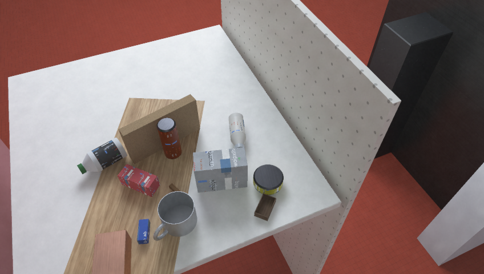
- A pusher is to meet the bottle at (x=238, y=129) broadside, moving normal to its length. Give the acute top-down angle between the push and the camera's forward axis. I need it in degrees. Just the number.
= 84
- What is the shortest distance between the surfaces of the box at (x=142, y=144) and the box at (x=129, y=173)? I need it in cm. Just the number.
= 3.2
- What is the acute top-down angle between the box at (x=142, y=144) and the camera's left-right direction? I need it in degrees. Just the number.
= 37
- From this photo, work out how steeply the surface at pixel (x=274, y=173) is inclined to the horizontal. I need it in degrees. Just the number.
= 0
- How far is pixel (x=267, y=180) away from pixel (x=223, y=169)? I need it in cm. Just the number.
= 13.7
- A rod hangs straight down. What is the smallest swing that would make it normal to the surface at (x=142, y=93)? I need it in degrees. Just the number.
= 0
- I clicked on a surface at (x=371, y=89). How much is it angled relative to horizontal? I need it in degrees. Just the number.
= 90
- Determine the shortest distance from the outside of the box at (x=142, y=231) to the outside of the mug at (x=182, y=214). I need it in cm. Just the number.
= 2.3
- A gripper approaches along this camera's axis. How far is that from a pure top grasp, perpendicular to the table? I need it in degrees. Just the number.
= 39
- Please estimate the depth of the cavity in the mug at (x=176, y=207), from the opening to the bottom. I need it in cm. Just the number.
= 7.1
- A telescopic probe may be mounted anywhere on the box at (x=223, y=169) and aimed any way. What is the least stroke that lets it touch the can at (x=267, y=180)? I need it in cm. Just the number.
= 1.8
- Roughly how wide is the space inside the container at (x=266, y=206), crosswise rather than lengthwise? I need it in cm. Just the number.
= 3.4
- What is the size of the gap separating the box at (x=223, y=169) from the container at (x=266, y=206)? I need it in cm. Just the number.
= 5.2
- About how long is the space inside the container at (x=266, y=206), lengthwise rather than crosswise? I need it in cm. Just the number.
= 6.0
